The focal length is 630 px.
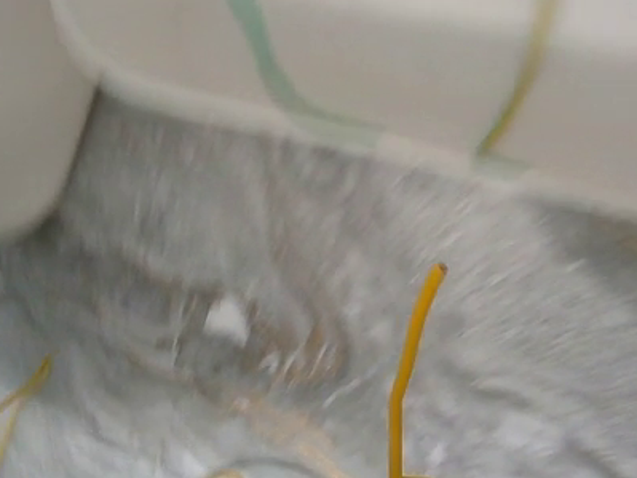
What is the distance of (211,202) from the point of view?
0.278 metres

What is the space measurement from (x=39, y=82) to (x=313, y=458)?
18.4 cm

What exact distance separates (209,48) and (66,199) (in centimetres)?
10.2

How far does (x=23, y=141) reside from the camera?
26.2 cm

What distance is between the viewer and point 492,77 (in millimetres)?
231

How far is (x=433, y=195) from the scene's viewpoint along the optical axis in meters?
0.241

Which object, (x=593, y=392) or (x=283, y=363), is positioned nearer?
(x=593, y=392)

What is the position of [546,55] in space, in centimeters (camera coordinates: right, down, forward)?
(8.3, -6.7, 22.4)

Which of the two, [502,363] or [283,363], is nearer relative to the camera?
[502,363]

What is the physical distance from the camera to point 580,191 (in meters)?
0.155

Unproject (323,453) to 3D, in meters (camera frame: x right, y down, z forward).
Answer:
(0.002, 0.088, 0.253)

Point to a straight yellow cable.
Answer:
(411, 333)

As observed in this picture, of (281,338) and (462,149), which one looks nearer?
(462,149)

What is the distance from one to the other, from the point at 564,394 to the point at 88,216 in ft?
0.733

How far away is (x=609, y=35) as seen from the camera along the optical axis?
0.709 ft

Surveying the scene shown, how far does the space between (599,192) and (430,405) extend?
0.387 feet

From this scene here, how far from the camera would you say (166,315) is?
0.284 metres

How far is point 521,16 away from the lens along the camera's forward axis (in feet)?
0.748
